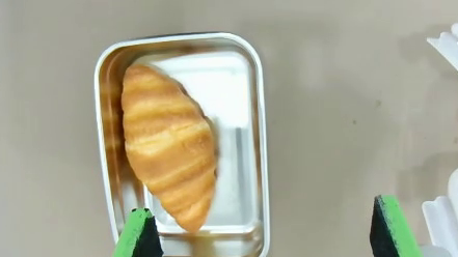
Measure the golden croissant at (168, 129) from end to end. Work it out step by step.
True span ≈ 12.1 cm
Edges: (164, 74), (175, 220)
Apparent span = √((175 - 164)² + (220 - 74)²) = 146 px
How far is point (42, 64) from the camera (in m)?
0.324
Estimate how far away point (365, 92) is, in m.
0.309
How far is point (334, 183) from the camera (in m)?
0.324
